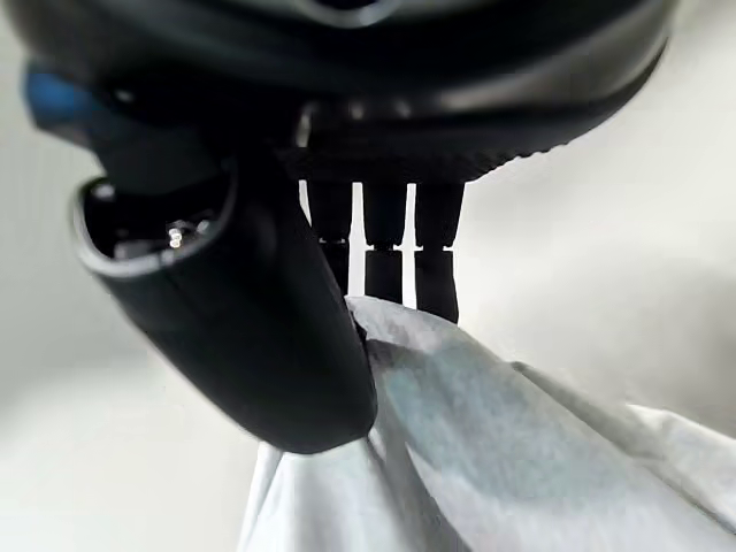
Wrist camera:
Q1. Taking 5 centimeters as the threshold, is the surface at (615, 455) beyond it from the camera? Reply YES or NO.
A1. YES

